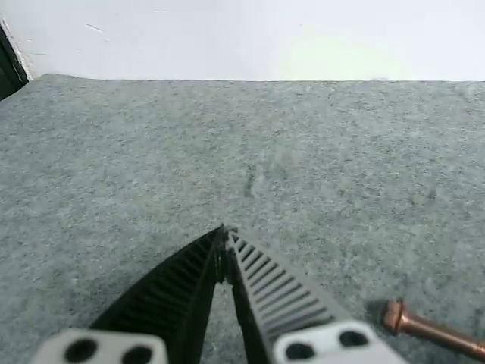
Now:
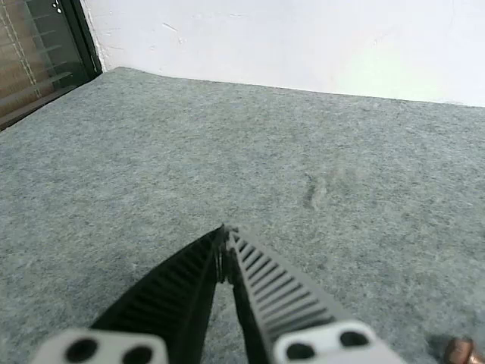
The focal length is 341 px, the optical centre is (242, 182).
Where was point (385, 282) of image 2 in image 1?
[324, 258]
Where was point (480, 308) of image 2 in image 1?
[410, 269]
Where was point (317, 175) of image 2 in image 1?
[255, 163]
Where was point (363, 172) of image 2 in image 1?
[299, 155]
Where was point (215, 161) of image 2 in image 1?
[154, 161]
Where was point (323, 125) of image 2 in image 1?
[259, 113]
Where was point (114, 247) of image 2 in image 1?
[52, 264]
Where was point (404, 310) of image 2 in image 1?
[343, 282]
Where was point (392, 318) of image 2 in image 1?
[333, 292]
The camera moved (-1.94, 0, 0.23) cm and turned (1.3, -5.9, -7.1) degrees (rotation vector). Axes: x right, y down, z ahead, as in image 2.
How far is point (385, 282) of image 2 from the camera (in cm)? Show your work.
In image 1: (324, 258)
Lens distortion: small
Corrected for the turn = (324, 258) rotated by (-1.3, 5.9, 7.1) degrees = (352, 281)
Shift in x = 352 - 385 = -33 px
Pixels from centre = 352 - 242 = 110 px
Depth = (focal length * move right - pixels from centre * move ahead) / shift = (341 * (-1.94) - 110 * 0.23) / (-33) = (-661.54 - 25.3) / (-33) = -686.84 / (-33) = 20.8 cm
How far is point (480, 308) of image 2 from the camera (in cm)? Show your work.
In image 1: (410, 269)
Lens distortion: small
Corrected for the turn = (410, 269) rotated by (-1.3, 5.9, 7.1) degrees = (444, 306)
Shift in x = 444 - 480 = -36 px
Pixels from centre = 444 - 242 = 202 px
Depth = (focal length * move right - pixels from centre * move ahead) / shift = (341 * (-1.94) - 202 * 0.23) / (-36) = (-661.54 - 46.46) / (-36) = -708 / (-36) = 19.7 cm
